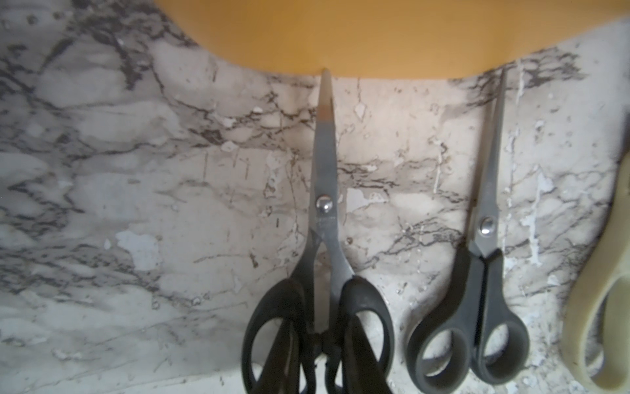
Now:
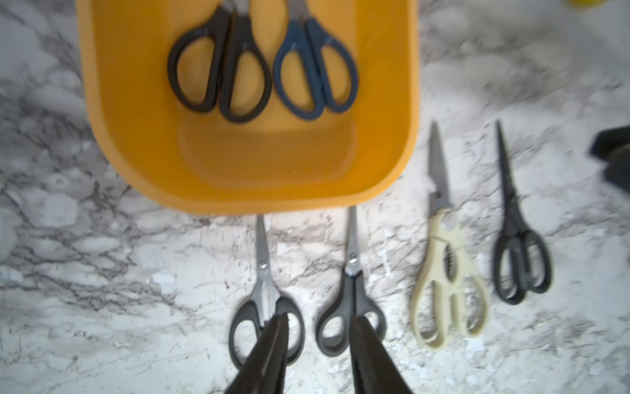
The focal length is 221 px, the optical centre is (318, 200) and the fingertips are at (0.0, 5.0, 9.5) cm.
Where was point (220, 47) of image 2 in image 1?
out of view
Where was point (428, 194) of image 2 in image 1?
[624, 115]
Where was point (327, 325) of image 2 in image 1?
[434, 339]
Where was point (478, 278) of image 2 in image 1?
out of view
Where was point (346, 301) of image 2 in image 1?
[470, 301]
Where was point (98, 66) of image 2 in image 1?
out of view
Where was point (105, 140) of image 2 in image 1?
out of view
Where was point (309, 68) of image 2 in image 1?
out of view
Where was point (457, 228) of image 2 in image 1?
out of view
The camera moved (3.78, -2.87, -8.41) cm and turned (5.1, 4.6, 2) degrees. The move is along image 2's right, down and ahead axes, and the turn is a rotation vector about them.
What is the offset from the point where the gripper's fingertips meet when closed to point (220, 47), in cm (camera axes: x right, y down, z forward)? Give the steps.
Same point in image 1: out of view, so can't triangulate
Depth by eye ≈ 15.7 cm
Right of the camera ≈ -6.9 cm
Down from the camera ≈ -10.2 cm
From the fingertips = (right, down, depth) − fingertips = (-6.9, -10.2, 15.7) − (0.0, 5.0, 9.5) = (-6.9, -15.2, 6.2) cm
Would the fingertips close on that exact spot? no
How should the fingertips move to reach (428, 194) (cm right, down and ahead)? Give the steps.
Same point in image 1: (624, 115)
Lens distortion: small
Without the rotation = (624, 115) rotated by (-5.1, -4.6, -2) degrees = (567, 135)
Disparity in x = 567 − 428 = 139 px
Pixels from centre = 567 − 318 = 249 px
Depth = (focal length × move right − pixels from centre × move ahead) / disparity = (221 × 3.78 − 249 × (-8.41)) / 139 = (835.38 − (-2094.09)) / 139 = 2929.47 / 139 = 21.1 cm
Right of the camera = (x − centre x) × depth / focal length = (428 − 318) × 21.1 / 221 = 10.5 cm
Down from the camera = (y − centre y) × depth / focal length = (194 − 200) × 21.1 / 221 = -0.6 cm
From the fingertips = (right, down, depth) − fingertips = (10.5, -0.6, 21.1) − (0.0, 5.0, 9.5) = (10.5, -5.6, 11.6) cm
Would the fingertips close on that exact spot? no
